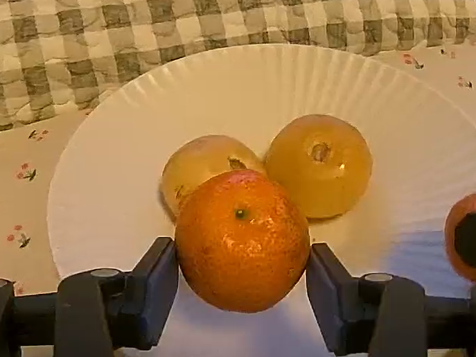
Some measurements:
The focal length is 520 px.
The physical width of the large orange mandarin at <242, 239> comes out to 1.5 inches.
Between the white plate and the large orange mandarin at <242, 239>, the lens is nearest to the large orange mandarin.
